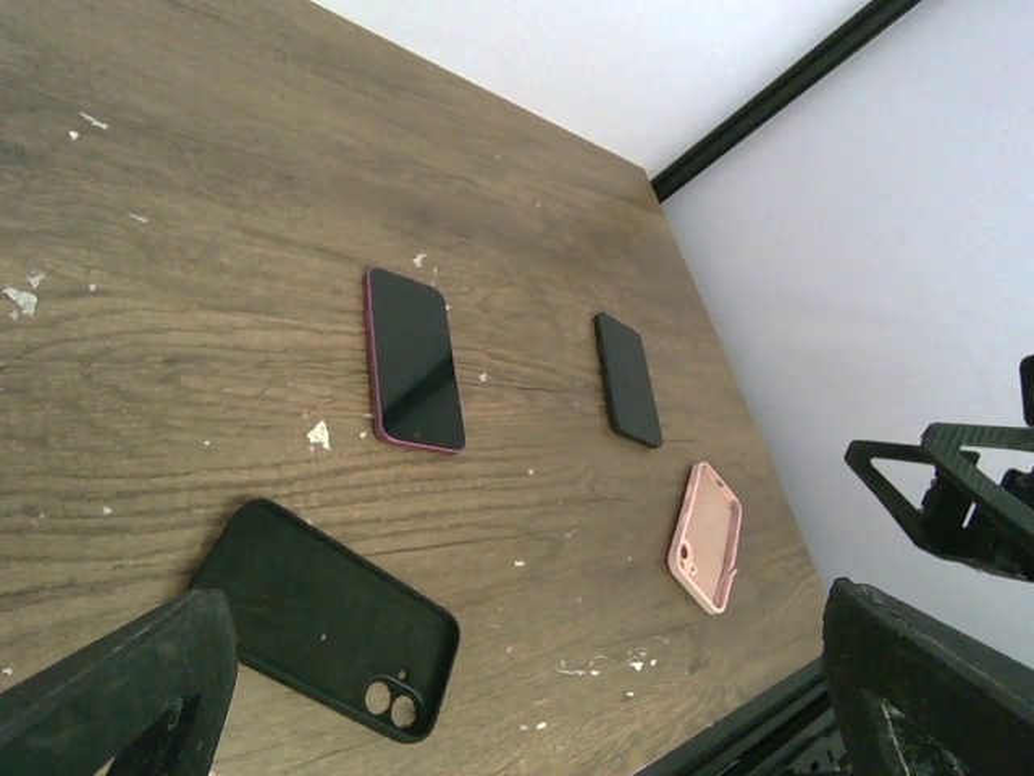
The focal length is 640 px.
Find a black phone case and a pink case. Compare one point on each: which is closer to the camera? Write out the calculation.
Black phone case: at (325, 623), depth ≈ 33.9 cm
Pink case: at (701, 556), depth ≈ 60.6 cm
Depths: 33.9 < 60.6
Closer: black phone case
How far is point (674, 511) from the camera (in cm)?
61.3
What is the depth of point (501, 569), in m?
0.441
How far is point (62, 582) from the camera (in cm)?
27.4
